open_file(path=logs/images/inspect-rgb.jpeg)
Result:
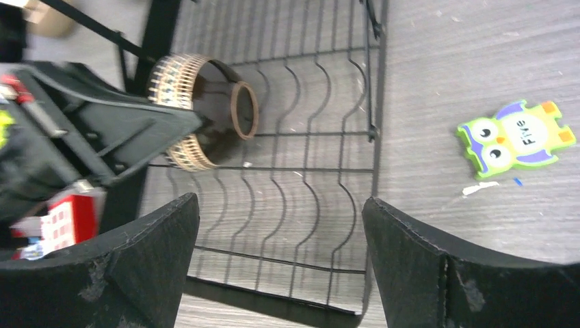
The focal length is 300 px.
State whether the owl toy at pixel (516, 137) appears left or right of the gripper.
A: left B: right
B
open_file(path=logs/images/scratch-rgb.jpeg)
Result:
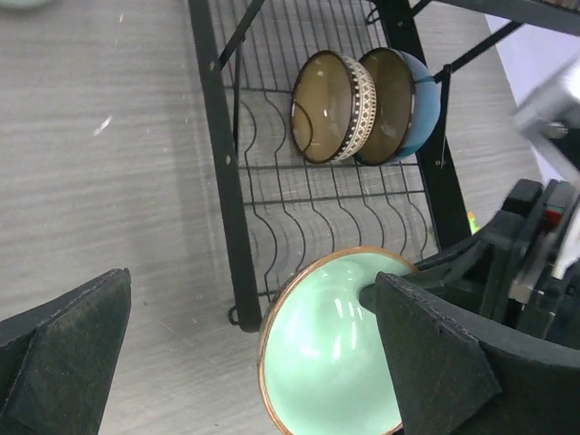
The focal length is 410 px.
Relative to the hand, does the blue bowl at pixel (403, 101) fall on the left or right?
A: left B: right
B
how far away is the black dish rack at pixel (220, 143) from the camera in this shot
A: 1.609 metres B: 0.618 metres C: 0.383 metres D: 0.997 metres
C
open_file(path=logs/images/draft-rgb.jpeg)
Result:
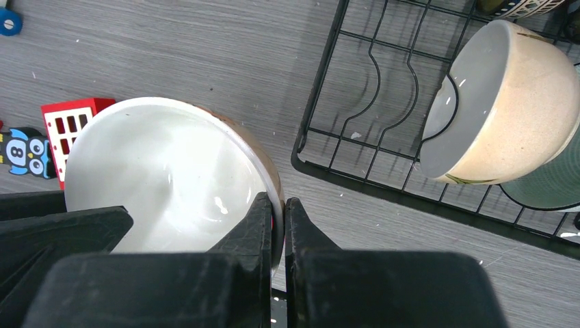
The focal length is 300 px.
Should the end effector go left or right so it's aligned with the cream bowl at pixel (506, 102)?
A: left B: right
B
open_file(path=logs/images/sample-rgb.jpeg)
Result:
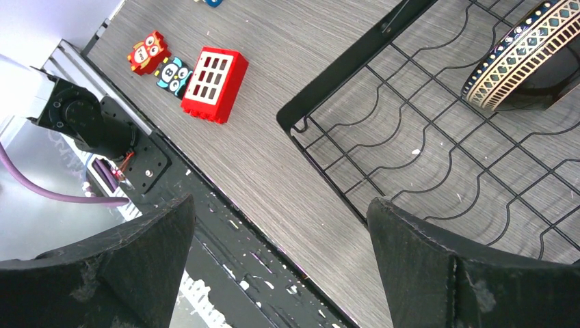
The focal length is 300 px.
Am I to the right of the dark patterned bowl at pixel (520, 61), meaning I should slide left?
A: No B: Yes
A
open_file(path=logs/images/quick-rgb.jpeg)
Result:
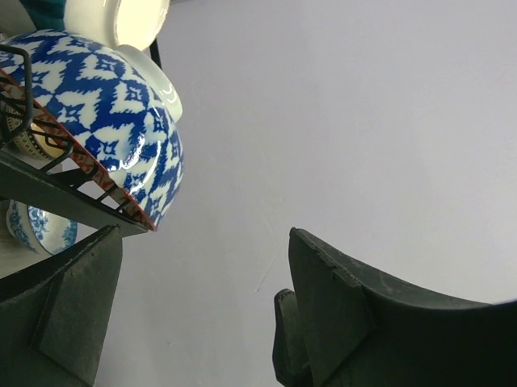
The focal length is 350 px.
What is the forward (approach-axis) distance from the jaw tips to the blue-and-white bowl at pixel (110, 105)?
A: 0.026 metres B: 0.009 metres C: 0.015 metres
A
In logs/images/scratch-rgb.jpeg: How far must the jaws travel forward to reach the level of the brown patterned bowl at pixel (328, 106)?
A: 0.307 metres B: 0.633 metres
A
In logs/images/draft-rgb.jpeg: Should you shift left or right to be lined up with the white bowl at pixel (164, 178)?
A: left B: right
A
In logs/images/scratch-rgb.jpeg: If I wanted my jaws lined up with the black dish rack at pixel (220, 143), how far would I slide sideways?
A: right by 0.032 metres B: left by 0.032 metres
B
